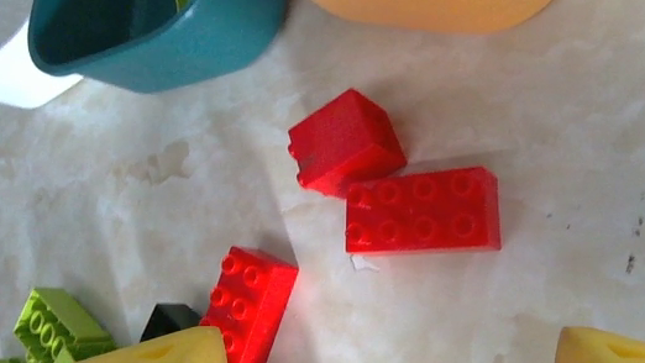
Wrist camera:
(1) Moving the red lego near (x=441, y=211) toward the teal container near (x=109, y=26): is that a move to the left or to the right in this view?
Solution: Left
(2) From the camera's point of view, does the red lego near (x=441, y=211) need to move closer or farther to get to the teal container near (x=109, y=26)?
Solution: Farther
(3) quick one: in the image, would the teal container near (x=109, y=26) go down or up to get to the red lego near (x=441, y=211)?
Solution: Down
